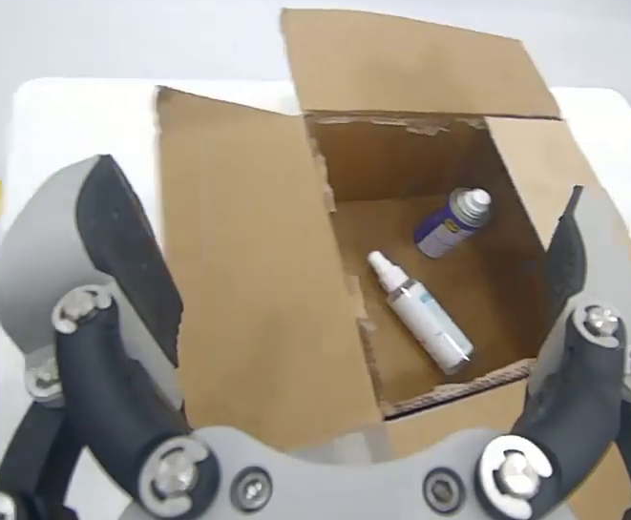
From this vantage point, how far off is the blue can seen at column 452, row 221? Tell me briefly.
That's 17.7 inches.
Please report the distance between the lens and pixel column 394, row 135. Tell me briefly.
The depth is 16.4 inches.
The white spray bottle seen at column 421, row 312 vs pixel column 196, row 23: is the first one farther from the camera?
no
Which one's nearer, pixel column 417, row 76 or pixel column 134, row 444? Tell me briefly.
Pixel column 134, row 444, it seems.
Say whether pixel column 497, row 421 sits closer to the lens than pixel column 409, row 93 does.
yes
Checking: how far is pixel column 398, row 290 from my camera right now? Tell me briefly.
I'd say 18.4 inches.
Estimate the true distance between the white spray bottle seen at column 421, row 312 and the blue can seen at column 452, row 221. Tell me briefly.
Roughly 3.7 inches.
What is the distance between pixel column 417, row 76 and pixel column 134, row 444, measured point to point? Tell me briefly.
They're about 16.3 inches apart.
